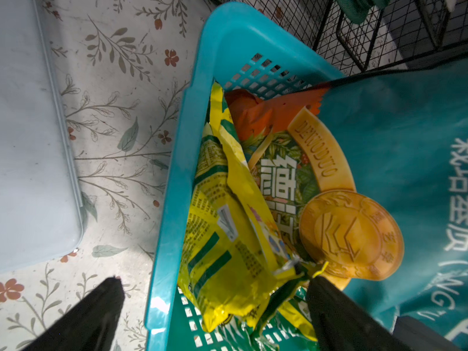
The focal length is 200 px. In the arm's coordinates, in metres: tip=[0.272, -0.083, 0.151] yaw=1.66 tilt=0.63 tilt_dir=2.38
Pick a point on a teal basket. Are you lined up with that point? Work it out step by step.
Teal basket: pixel (250, 55)
Going straight down, the gripper lands at: (187, 256)
Gap right in the picture ≈ 0.060 m
Gap up in the picture ≈ 0.134 m
Picture right, in the arm's axes = (cos(yaw), sin(yaw)) = (cos(1.66), sin(1.66)) = (-0.089, 0.996)
Picture up, in the arm's axes = (-sin(yaw), cos(yaw)) = (-0.996, -0.089)
Move = gap right · picture right + gap up · picture up = 0.060 · (-0.089, 0.996) + 0.134 · (-0.996, -0.089) = (-0.139, 0.048) m
Goal = tip + move = (0.272, -0.083) + (-0.139, 0.048) = (0.133, -0.035) m
Distance to move = √((-0.139)² + 0.048²) = 0.147 m
Lined up (within 0.02 m)? 0.147 ≥ 0.02, so no
